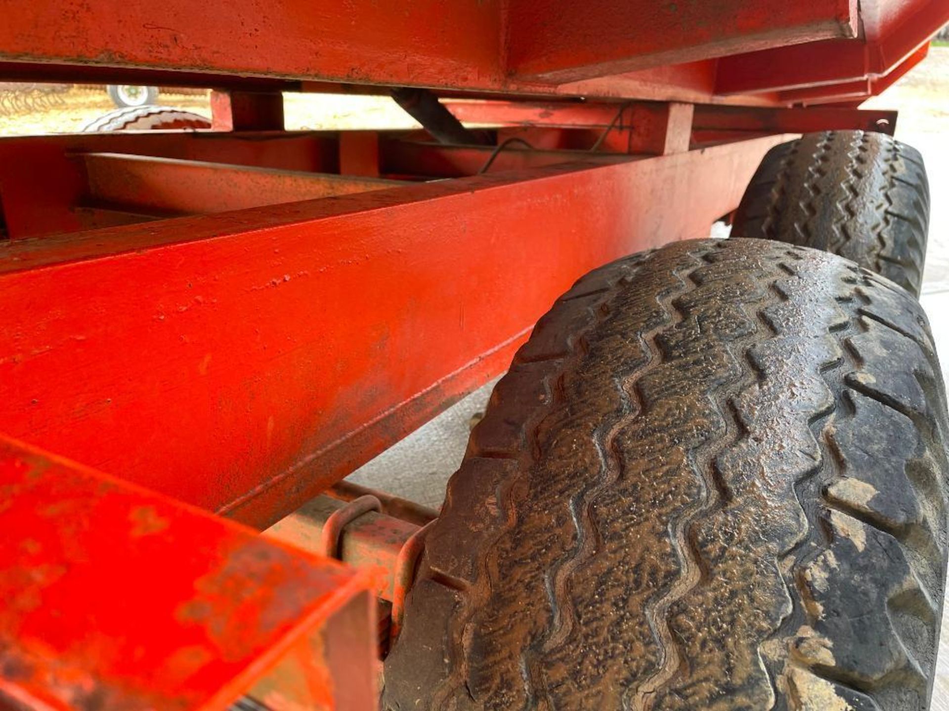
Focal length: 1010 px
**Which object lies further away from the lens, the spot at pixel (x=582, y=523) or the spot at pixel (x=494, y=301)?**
the spot at pixel (x=494, y=301)

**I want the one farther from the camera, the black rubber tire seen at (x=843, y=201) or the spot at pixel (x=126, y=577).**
the black rubber tire seen at (x=843, y=201)

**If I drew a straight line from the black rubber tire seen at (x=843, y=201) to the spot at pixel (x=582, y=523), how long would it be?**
113.3 cm

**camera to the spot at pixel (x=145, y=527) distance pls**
82.2 cm

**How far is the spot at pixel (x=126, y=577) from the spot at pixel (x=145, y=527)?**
4.2 cm

